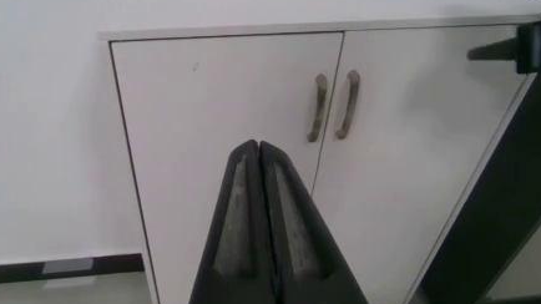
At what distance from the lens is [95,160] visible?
0.684 meters

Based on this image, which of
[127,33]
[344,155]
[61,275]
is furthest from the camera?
[61,275]

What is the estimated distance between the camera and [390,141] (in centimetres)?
49.8

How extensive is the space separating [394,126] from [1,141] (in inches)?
23.36

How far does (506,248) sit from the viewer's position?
0.712 metres

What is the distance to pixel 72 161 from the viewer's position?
2.215ft

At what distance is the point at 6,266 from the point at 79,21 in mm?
589

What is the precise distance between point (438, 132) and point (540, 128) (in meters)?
0.235

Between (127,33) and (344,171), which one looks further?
(344,171)

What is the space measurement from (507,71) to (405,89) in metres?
0.114

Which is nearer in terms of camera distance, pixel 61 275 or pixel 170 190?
pixel 170 190

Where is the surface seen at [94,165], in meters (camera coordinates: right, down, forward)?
(-0.312, 0.023, 0.689)

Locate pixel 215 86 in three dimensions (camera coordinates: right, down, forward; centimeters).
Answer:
(-5.4, -6.2, 38.8)

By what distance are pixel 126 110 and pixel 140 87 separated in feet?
0.098

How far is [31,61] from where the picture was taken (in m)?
0.551

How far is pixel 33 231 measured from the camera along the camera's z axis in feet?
2.514

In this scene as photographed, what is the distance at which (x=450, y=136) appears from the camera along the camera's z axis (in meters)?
0.512

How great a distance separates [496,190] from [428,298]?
1.063 feet

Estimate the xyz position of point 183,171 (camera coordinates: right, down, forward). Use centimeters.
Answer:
(-9.7, 2.2, 44.7)

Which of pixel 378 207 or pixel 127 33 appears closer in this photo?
pixel 127 33

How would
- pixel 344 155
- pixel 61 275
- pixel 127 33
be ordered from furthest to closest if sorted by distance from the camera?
pixel 61 275 → pixel 344 155 → pixel 127 33

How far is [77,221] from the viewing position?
0.775 metres

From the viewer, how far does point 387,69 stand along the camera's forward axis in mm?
429
